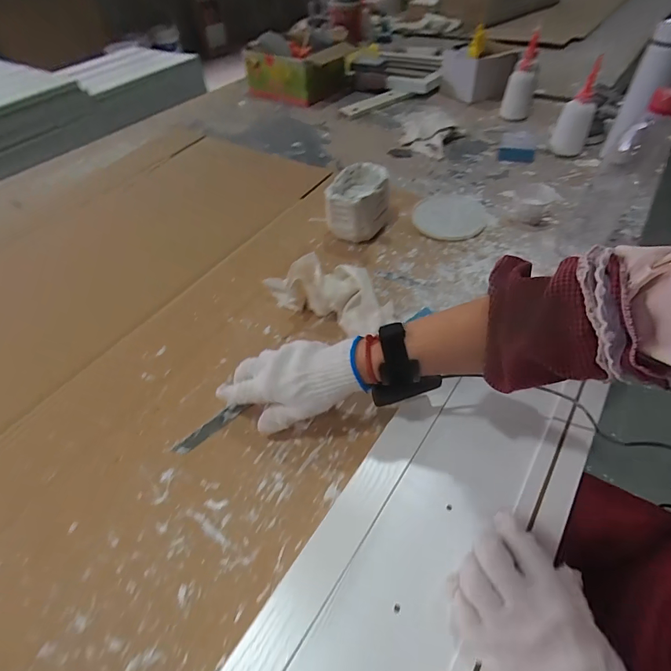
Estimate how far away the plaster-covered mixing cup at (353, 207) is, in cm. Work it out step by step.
Edges: (358, 162), (358, 243)
Actual size ≈ 13.4 cm
Size in pixels = 243 - 162 = 81 px
Focal length ≈ 380 px
Distance from the camera = focal length * actual size / size in pixels = 380 * 13.4 / 81 = 62.9 cm
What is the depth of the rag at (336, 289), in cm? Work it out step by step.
Edges: (264, 279), (378, 329)
Actual size ≈ 16.7 cm
Size in pixels = sqrt((378 - 264)^2 + (329 - 279)^2) = 124 px
Distance from the camera = focal length * actual size / size in pixels = 380 * 16.7 / 124 = 51.2 cm
